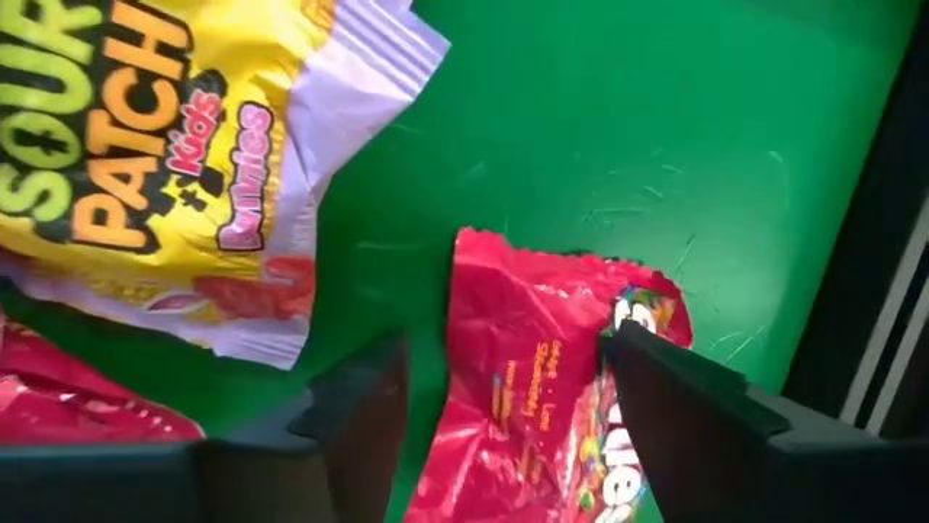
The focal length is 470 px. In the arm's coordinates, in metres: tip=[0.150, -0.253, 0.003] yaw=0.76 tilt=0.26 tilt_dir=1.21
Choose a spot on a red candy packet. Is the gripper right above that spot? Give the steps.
Red candy packet: at (533, 459)
Going straight down, the gripper lands at: (518, 341)
Offset right in the image ≈ 0.001 m
Offset up in the image ≈ -0.024 m
Image right, in the arm's axes = (cos(yaw), sin(yaw)) = (cos(0.76), sin(0.76)) = (0.725, 0.689)
Image up, in the arm's axes = (-sin(yaw), cos(yaw)) = (-0.689, 0.725)
Move = offset right × image right + offset up × image up = 0.001 × (0.725, 0.689) + (-0.024) × (-0.689, 0.725) = (0.017, -0.017) m
New position = tip + move = (0.150, -0.253) + (0.017, -0.017) = (0.167, -0.270) m
Distance to move = √(0.017² + (-0.017)²) = 0.024 m
Lined up (within 0.02 m)? 0.024 ≥ 0.02, so no
